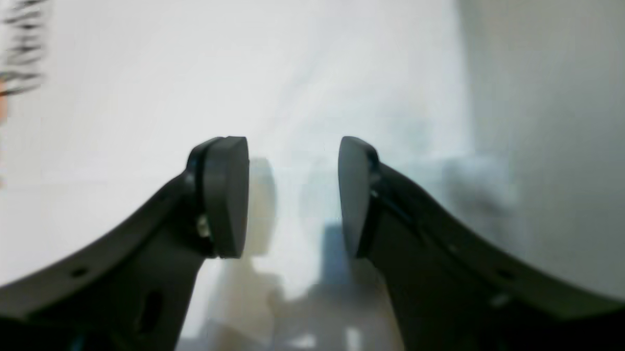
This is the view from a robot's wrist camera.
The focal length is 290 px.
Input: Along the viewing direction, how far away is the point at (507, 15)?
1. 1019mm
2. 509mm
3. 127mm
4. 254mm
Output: 3.
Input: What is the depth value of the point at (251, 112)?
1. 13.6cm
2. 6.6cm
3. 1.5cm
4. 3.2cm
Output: 1.
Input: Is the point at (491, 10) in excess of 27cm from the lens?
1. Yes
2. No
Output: 2.
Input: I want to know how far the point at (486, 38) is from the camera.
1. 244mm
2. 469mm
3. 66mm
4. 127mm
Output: 4.
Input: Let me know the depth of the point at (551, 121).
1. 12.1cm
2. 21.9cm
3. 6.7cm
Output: 1.
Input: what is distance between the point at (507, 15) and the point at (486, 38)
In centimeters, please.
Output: 1.4cm
